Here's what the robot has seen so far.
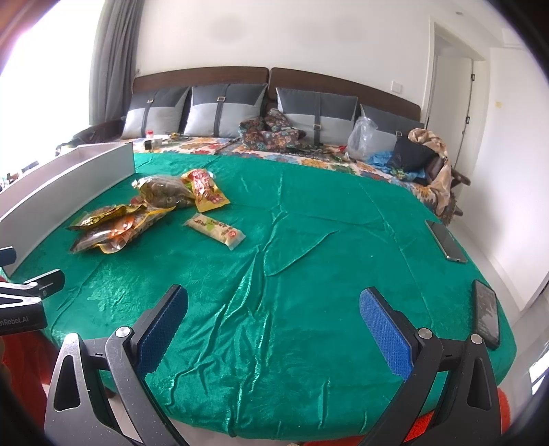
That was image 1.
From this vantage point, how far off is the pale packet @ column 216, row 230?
That's 0.321 m.
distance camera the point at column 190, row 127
The camera is 1.347 m from the point at column 190, row 127.
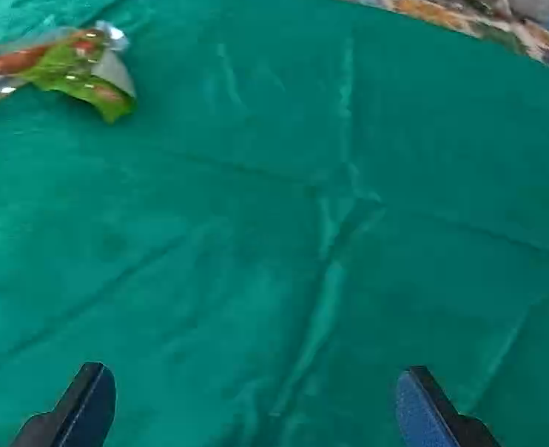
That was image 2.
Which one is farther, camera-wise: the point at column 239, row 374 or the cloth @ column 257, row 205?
The cloth @ column 257, row 205.
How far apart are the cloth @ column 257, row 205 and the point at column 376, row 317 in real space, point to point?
It's about 0.077 m.
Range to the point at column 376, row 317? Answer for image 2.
Approximately 0.180 m.
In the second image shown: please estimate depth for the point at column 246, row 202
It's 0.217 m away.
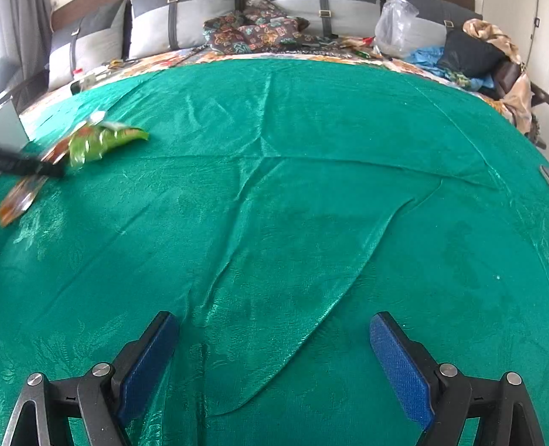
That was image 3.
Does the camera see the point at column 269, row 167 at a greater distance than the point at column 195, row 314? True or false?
true
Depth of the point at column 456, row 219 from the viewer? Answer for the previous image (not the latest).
0.231 m.
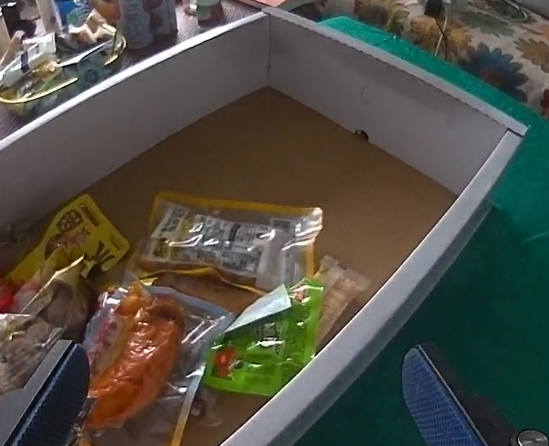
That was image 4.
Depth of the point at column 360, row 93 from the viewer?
It's roughly 0.454 m from the lens.
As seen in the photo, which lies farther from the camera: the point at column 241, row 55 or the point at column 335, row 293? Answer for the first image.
The point at column 241, row 55, by depth.
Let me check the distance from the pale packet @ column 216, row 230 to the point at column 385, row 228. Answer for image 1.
Approximately 0.349 m.
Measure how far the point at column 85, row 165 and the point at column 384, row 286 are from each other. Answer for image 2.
Estimated: 0.158 m.
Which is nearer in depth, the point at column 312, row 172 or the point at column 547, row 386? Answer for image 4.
The point at column 547, row 386 is nearer the lens.
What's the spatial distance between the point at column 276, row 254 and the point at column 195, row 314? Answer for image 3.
roughly 0.053 m
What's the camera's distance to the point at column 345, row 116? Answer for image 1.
1.273 m.
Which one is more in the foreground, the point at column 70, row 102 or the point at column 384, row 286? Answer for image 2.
It looks like the point at column 384, row 286 is nearer.
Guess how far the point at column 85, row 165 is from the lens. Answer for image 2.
0.221 m from the camera.
